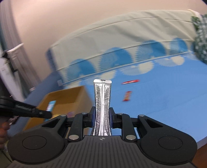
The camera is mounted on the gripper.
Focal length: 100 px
(1) Measured from the camera, is the spot at pixel (x=84, y=46) farther than the silver sachet at (x=102, y=95)? True or false?
Solution: true
(2) Looking at this photo, what's the depth of the spot at pixel (x=117, y=111)? Give it in millimetres.
Solution: 428
(3) Which is closer to where the photo was taken from, the spot at pixel (x=106, y=96) or the spot at pixel (x=104, y=5)?
Solution: spot at pixel (x=106, y=96)
